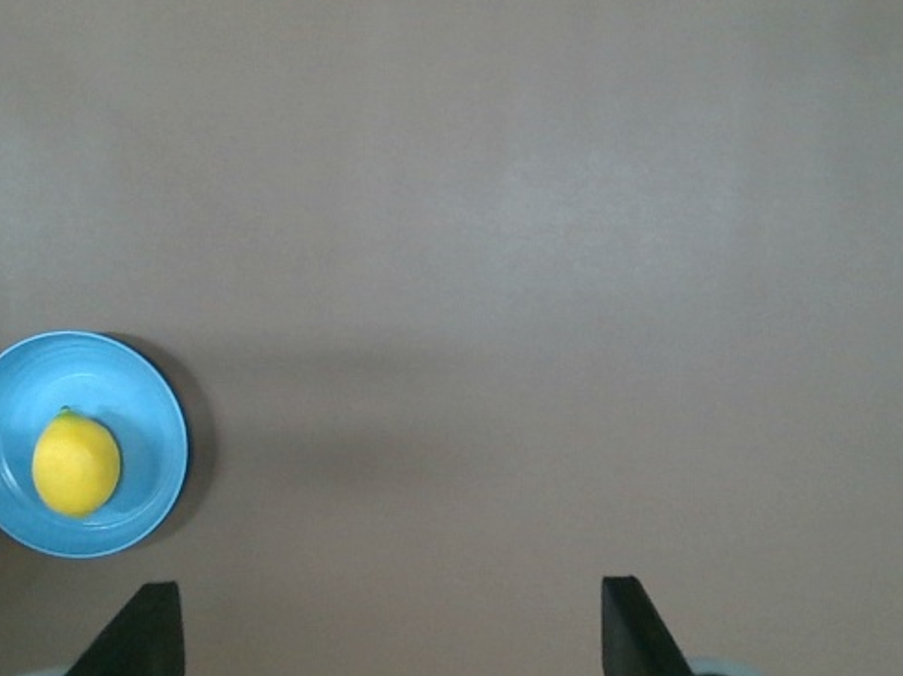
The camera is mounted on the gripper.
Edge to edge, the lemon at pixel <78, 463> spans 7cm.
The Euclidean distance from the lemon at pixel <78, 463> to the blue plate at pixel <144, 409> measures 7cm.
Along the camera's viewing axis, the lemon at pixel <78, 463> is 57cm out.
